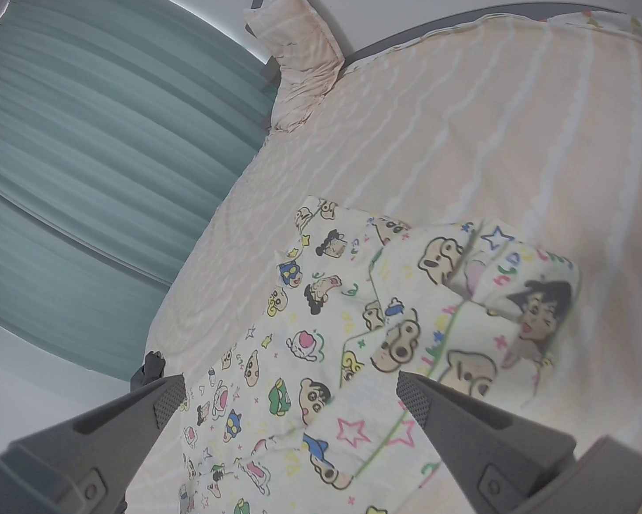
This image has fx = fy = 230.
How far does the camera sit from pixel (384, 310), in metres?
0.207 metres.
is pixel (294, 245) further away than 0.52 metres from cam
no
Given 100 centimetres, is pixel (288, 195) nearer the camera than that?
yes
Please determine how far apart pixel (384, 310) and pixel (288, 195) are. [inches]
approx 15.2 inches
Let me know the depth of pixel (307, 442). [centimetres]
Somewhere near 15.2 centimetres.
